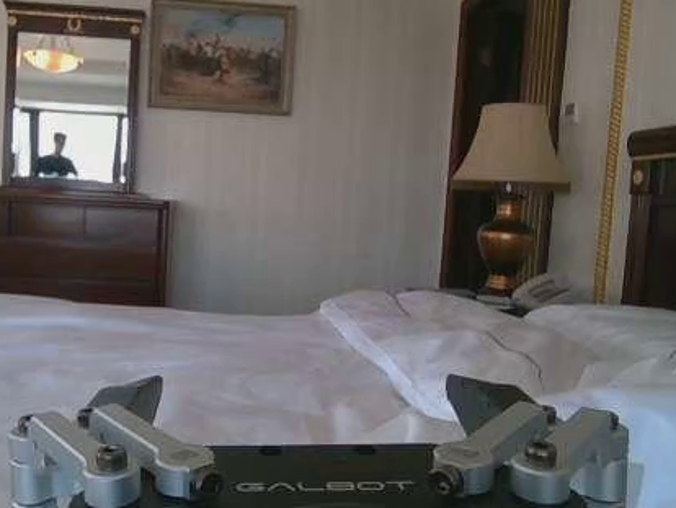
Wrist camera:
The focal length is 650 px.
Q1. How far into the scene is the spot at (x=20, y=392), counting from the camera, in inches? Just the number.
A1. 34.6

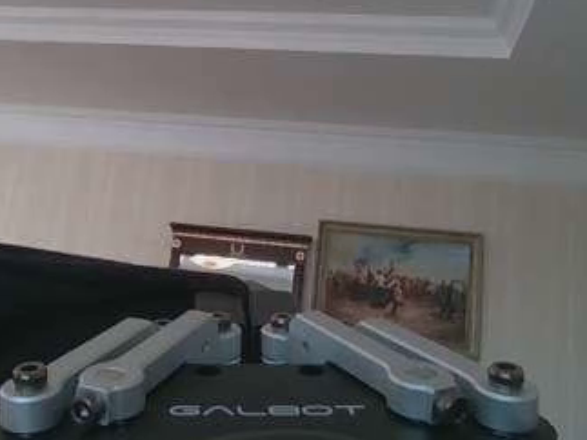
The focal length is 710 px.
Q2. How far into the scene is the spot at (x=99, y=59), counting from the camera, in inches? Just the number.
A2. 126.0

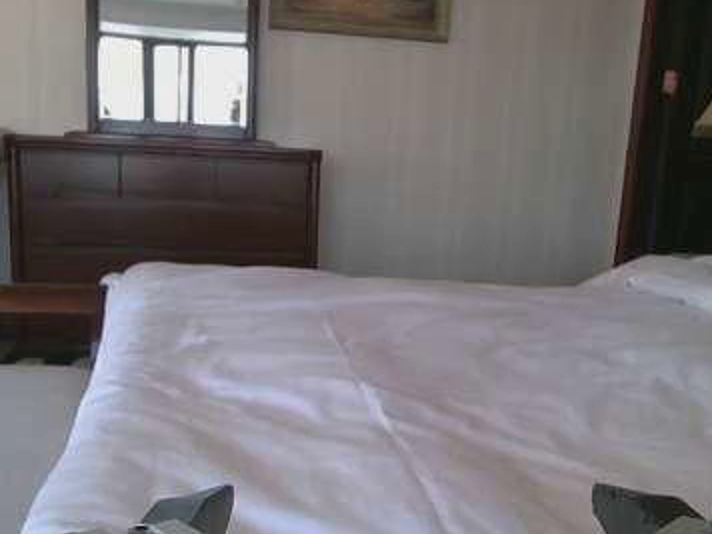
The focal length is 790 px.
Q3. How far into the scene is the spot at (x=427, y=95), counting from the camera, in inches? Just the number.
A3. 143.3

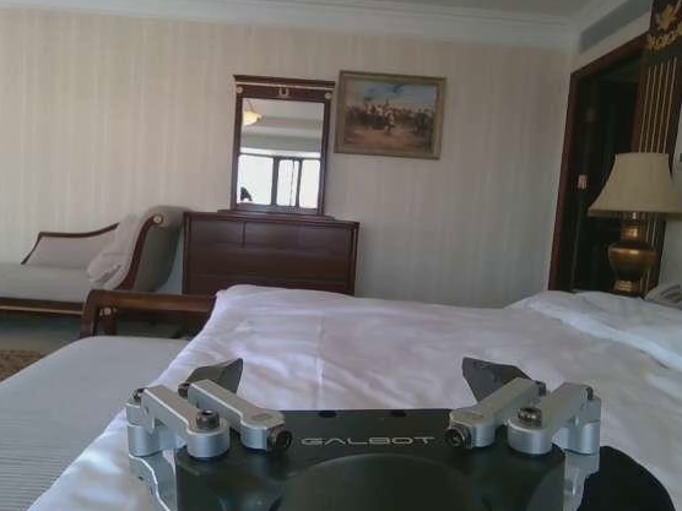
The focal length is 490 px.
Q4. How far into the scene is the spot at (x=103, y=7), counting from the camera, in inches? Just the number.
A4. 135.8

